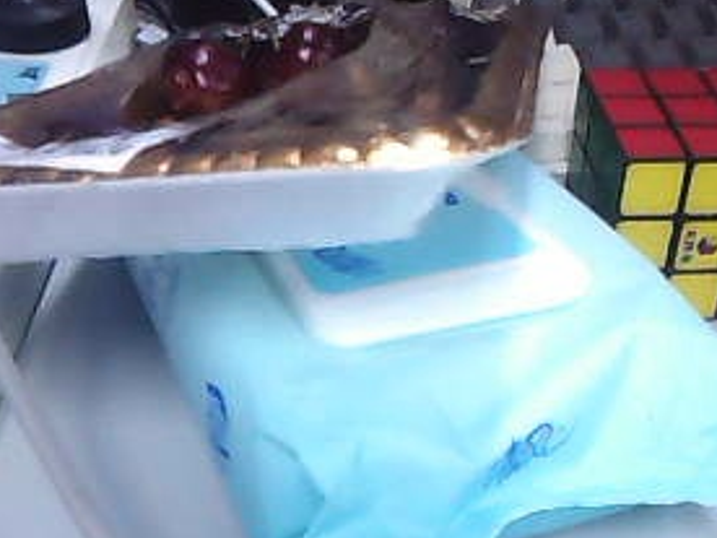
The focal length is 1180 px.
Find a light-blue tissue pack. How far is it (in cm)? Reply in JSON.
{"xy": [383, 461], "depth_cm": 24.5}
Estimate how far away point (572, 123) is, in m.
0.37
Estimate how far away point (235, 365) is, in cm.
26.1
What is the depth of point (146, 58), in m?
0.35
